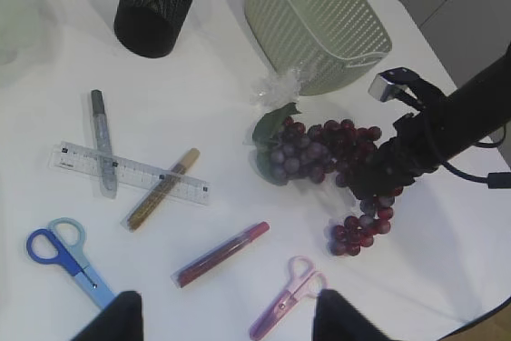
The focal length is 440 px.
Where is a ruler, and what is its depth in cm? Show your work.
Location: (70, 156)
Edges: (51, 153), (208, 191)
Apparent size = √((208 - 51)² + (191 - 153)²) = 162 px
True size ≈ 16.7 cm
Depth = focal length · true size / apparent size = 440 · 16.7 / 162 = 45.4 cm
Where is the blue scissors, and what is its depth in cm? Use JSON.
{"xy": [70, 256], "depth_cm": 41.1}
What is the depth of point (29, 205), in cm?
42.1
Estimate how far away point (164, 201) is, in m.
0.480
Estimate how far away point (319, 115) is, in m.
0.650
